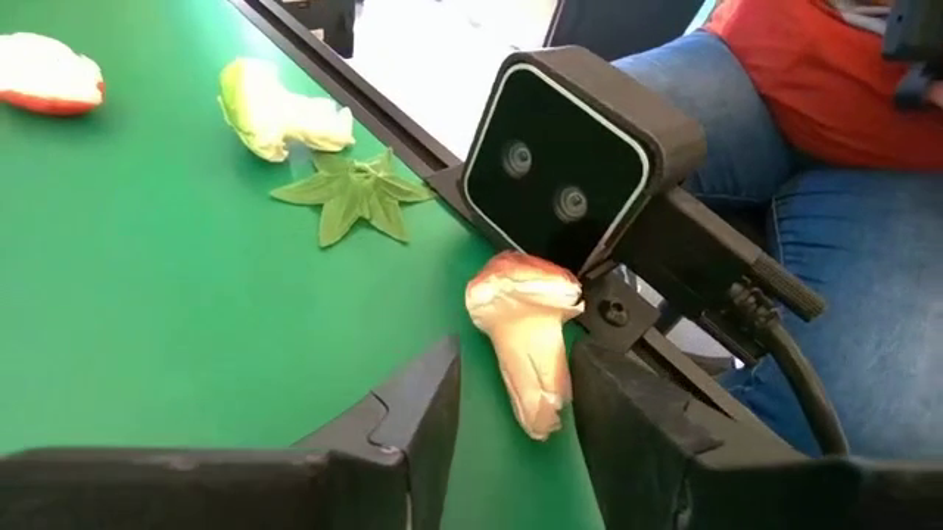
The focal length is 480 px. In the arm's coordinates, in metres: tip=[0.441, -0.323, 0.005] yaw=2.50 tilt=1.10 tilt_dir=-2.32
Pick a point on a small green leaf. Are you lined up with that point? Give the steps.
Small green leaf: at (310, 192)
Going straight down, the gripper lands at: (519, 353)
Offset right in the picture: about -0.059 m
Offset up in the picture: about 0.050 m
Picture right, in the arm's axes = (cos(yaw), sin(yaw)) = (cos(2.50), sin(2.50)) = (-0.801, 0.598)
Picture up, in the arm's axes = (-sin(yaw), cos(yaw)) = (-0.598, -0.801)
Move = offset right * picture right + offset up * picture up = -0.059 * (-0.801, 0.598) + 0.050 * (-0.598, -0.801) = (0.017, -0.075) m
New position = tip + move = (0.441, -0.323) + (0.017, -0.075) = (0.458, -0.398) m
Length of the move = sqrt(0.017^2 + (-0.075)^2) = 0.077 m
Lined up (within 0.02 m)? 0.077 >= 0.02, so no
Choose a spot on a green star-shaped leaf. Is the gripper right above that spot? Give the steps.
Green star-shaped leaf: at (358, 190)
Going straight down, the gripper lands at: (519, 353)
Offset right in the picture: about -0.044 m
Offset up in the picture: about 0.051 m
Picture right, in the arm's axes = (cos(yaw), sin(yaw)) = (cos(2.50), sin(2.50)) = (-0.801, 0.598)
Picture up, in the arm's axes = (-sin(yaw), cos(yaw)) = (-0.598, -0.801)
Move = offset right * picture right + offset up * picture up = -0.044 * (-0.801, 0.598) + 0.051 * (-0.598, -0.801) = (0.005, -0.067) m
New position = tip + move = (0.441, -0.323) + (0.005, -0.067) = (0.446, -0.390) m
Length of the move = sqrt(0.005^2 + (-0.067)^2) = 0.067 m
Lined up (within 0.02 m)? 0.067 >= 0.02, so no
